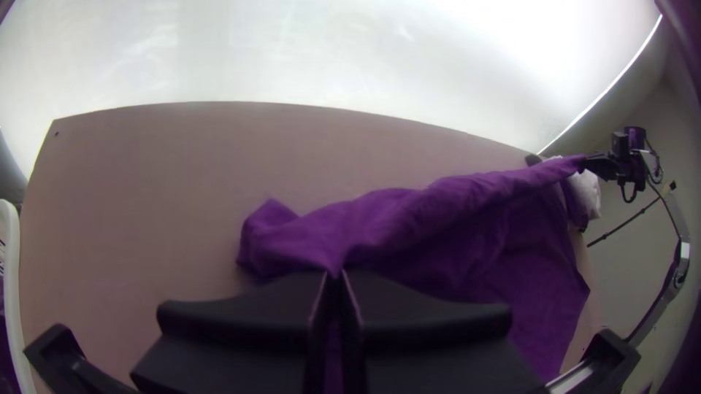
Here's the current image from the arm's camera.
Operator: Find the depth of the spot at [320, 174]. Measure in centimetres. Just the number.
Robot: 23.6
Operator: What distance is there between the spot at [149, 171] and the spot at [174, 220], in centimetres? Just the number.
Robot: 5.5
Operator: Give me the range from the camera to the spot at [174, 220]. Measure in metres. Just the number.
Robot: 0.167
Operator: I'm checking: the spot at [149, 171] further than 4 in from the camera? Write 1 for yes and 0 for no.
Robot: 1
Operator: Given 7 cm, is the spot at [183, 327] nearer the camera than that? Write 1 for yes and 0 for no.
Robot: 1
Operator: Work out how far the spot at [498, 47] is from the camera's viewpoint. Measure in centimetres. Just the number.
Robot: 35.7
